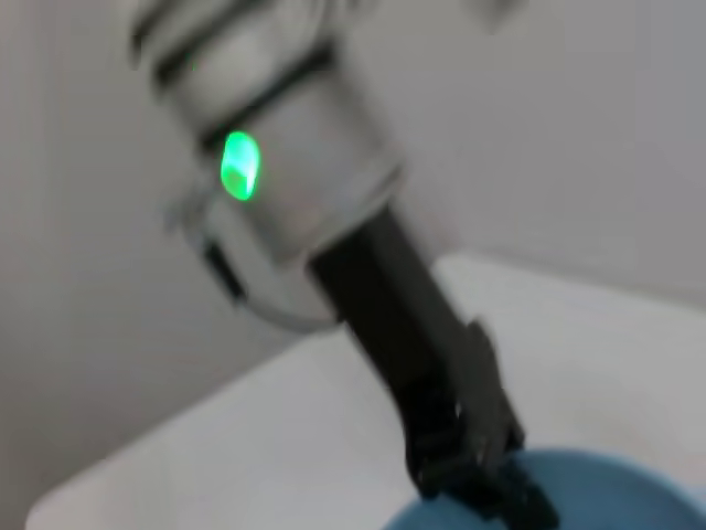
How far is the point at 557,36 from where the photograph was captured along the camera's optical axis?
578mm

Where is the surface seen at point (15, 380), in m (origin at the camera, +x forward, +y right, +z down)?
(1.047, -0.535, 0.177)

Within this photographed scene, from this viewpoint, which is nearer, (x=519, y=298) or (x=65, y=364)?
(x=519, y=298)

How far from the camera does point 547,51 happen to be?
595mm

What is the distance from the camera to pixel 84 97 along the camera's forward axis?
0.832m

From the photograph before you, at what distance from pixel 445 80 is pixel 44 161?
527mm

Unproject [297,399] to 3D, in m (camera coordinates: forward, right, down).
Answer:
(0.676, -0.064, 0.134)

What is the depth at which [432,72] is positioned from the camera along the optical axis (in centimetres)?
72.0

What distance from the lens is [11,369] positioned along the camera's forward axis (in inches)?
40.77

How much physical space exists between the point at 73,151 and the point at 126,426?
47.5 cm

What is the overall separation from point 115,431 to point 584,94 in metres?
0.901

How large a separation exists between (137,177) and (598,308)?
0.602 m

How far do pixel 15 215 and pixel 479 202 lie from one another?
0.616 m

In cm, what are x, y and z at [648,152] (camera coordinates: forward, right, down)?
(56.4, 24.1, -9.5)

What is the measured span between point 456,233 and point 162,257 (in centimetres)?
42.1

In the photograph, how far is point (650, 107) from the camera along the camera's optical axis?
1.777 ft

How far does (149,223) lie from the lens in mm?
926

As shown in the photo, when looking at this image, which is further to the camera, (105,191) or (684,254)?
(105,191)

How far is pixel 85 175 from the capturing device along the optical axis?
885 millimetres

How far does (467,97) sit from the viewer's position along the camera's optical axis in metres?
0.701

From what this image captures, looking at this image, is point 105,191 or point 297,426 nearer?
point 297,426
